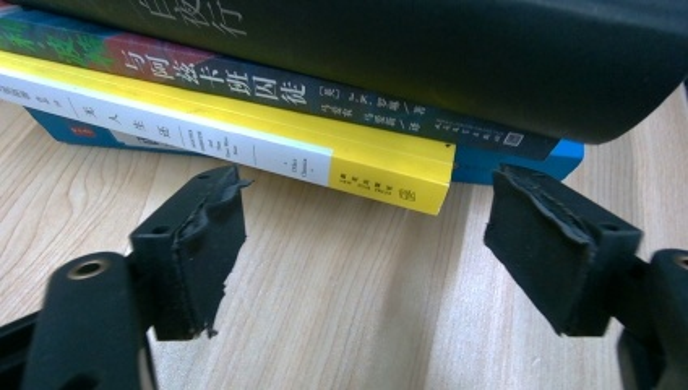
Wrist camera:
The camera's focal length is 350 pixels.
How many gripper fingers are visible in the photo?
There are two gripper fingers visible.
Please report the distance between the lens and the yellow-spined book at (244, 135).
Somewhere near 119 mm.
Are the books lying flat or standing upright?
The books are lying flat in a stack.
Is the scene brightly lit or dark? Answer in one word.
Bright
